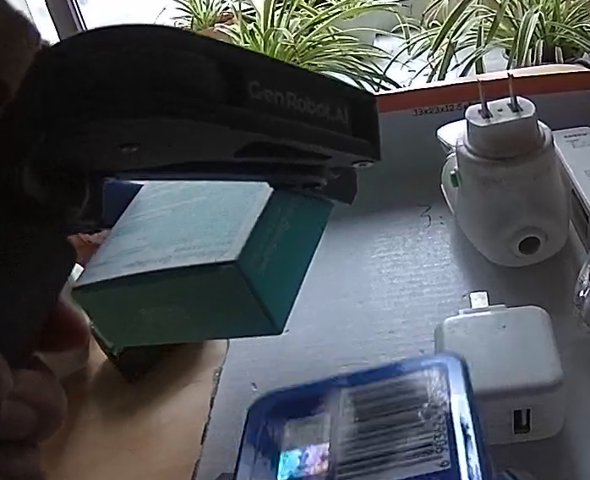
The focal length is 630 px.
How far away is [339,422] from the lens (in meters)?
0.122

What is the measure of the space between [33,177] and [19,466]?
0.187 feet

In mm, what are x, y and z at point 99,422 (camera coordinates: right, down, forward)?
(-87, 77, 260)

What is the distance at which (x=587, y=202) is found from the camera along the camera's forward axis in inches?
9.68

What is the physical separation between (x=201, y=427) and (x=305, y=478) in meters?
0.137

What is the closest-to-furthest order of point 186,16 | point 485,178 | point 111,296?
point 111,296
point 485,178
point 186,16

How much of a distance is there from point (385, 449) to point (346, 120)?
0.249 feet

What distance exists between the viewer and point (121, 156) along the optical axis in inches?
4.94

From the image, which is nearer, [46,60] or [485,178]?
[46,60]

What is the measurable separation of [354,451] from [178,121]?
6.9 centimetres

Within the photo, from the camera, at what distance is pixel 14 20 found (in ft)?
0.295

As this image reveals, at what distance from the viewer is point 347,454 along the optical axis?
0.374 ft

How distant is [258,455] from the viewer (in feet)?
0.399

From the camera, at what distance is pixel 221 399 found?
249 millimetres

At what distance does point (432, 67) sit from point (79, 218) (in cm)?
112.0

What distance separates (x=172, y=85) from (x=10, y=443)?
7.7 centimetres

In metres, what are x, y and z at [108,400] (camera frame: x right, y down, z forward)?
(-0.085, 0.069, 0.269)

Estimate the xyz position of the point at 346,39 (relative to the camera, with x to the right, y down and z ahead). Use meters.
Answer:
(0.098, -0.421, 1.275)

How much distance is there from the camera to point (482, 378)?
0.184 m

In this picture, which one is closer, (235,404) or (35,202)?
(35,202)

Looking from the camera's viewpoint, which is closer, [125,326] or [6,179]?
[6,179]

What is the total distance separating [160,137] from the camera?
119 millimetres

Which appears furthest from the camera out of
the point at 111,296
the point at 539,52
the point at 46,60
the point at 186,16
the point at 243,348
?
the point at 186,16
